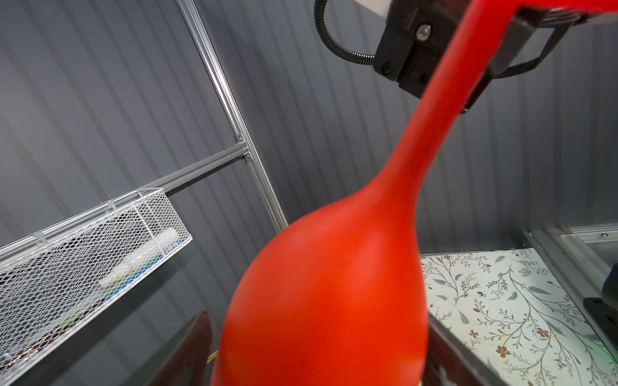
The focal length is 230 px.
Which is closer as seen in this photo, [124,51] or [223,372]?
[223,372]

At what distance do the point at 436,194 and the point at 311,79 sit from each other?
465mm

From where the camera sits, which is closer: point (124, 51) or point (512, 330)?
point (512, 330)

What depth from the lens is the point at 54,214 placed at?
1.217 ft

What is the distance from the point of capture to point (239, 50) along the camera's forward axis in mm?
673

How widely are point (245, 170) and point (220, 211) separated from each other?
174 mm

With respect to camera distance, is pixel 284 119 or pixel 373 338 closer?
pixel 373 338

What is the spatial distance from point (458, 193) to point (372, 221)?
678 millimetres

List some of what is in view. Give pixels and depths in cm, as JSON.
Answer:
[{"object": "bowl", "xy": [336, 288], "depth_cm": 5.9}]

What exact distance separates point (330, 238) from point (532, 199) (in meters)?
0.74

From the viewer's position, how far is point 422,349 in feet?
0.22

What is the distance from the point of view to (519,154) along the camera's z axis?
530 mm

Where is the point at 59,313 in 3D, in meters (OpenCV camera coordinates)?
(-0.333, 0.150, 0.302)

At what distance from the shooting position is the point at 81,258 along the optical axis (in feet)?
1.02

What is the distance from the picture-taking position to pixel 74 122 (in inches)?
16.24

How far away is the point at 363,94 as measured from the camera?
1.958 feet

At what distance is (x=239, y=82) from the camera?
0.71 m

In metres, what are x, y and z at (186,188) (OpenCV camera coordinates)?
(-0.315, -0.009, 0.580)
